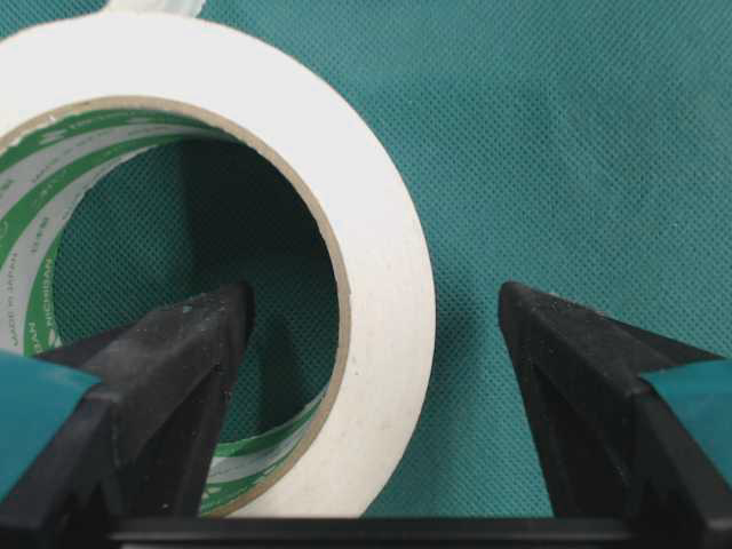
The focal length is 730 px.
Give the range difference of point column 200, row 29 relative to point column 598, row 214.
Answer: -4.8 cm
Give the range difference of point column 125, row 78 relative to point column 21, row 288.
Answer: -3.7 cm
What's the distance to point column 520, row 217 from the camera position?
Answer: 17.6 cm
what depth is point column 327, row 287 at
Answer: 17.5 cm
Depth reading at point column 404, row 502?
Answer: 18.0 cm
